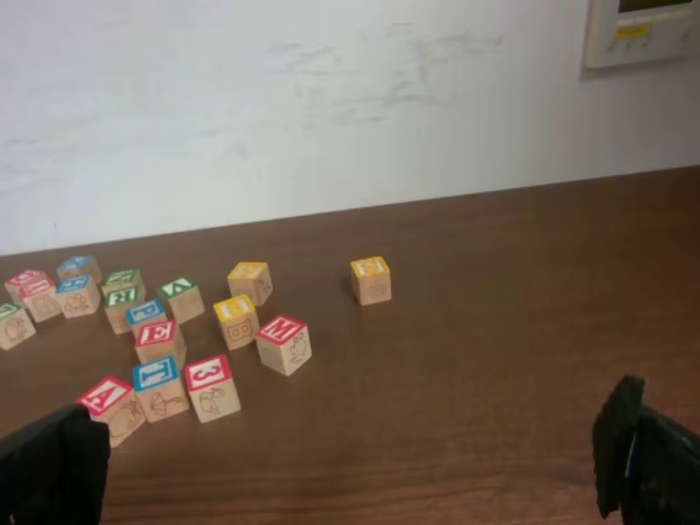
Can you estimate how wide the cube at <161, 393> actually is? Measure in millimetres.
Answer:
30 mm
